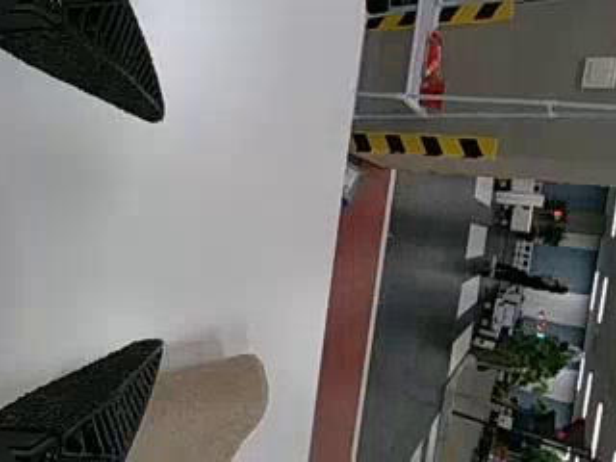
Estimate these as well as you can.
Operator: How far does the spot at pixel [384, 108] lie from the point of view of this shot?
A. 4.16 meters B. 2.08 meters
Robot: B
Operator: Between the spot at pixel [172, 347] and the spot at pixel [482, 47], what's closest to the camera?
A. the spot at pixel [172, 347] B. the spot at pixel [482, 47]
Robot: A
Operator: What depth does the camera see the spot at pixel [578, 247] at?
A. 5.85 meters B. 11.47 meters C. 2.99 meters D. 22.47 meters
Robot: B
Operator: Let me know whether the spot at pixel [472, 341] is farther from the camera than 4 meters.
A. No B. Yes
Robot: B
